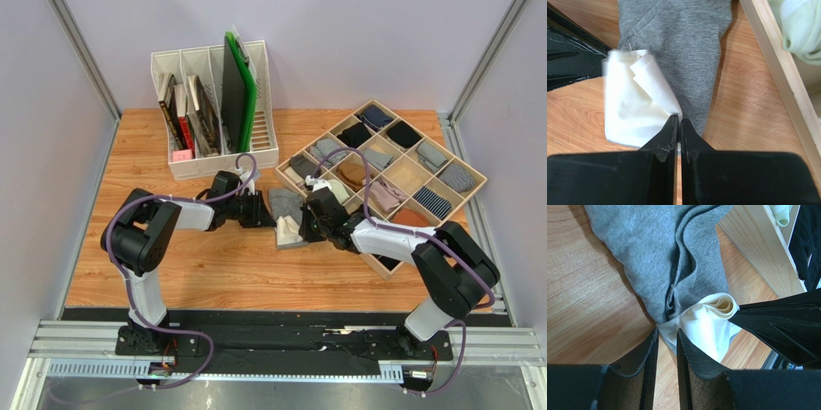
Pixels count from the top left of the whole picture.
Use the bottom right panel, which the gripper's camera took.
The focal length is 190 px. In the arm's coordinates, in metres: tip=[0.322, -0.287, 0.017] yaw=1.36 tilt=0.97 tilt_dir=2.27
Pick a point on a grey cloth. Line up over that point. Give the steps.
Grey cloth: pixel (663, 256)
Going straight down, the gripper lands at: (666, 332)
Gap right in the picture ~ -0.009 m
Gap up in the picture ~ 0.058 m
Picture right, in the arm's axes = (cos(yaw), sin(yaw)) = (cos(1.36), sin(1.36)) = (0.209, 0.978)
Picture up, in the arm's axes = (-sin(yaw), cos(yaw)) = (-0.978, 0.209)
Move = gap right * picture right + gap up * picture up = -0.009 * (0.209, 0.978) + 0.058 * (-0.978, 0.209) = (-0.059, 0.003) m
Target = tip + move = (0.322, -0.287) + (-0.059, 0.003) = (0.263, -0.284) m
Distance to move = sqrt((-0.059)**2 + 0.003**2) = 0.059 m
Lined up before the move (within 0.02 m)? 0.059 >= 0.02, so no
